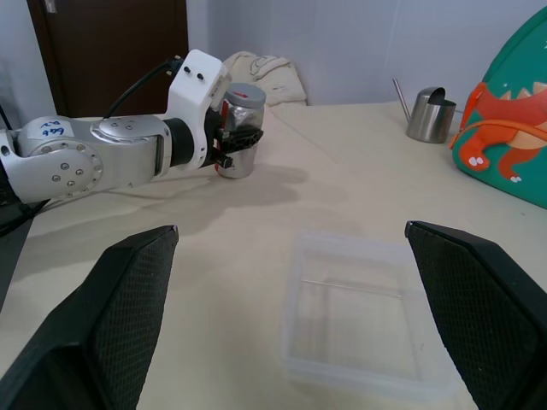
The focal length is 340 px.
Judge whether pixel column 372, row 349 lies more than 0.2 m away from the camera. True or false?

true

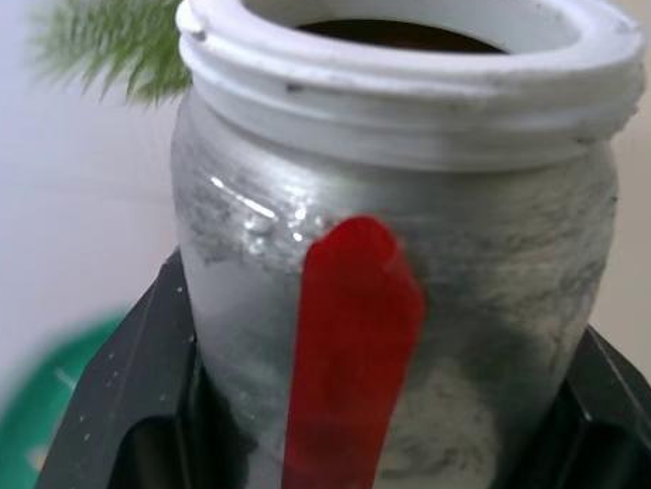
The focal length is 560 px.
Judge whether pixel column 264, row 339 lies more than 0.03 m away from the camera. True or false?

true

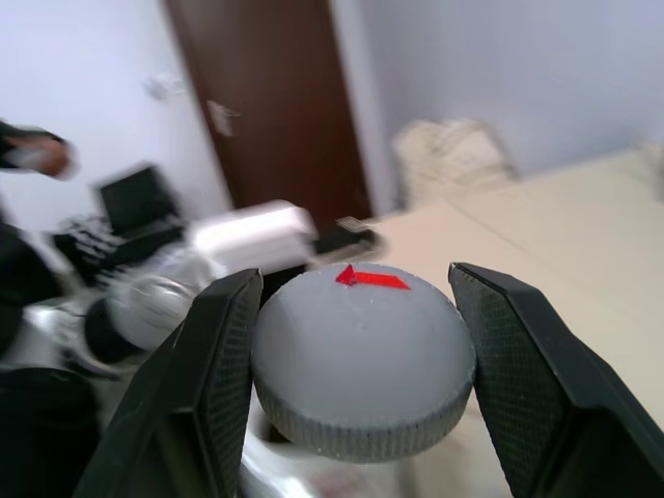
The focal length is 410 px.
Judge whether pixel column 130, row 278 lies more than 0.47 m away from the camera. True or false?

false

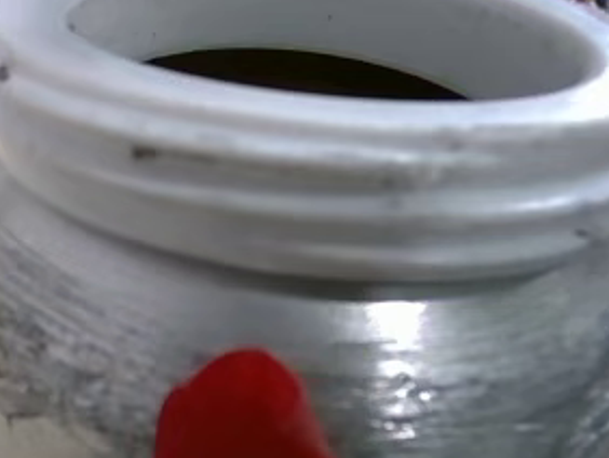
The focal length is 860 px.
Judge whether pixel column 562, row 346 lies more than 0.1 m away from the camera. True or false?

false

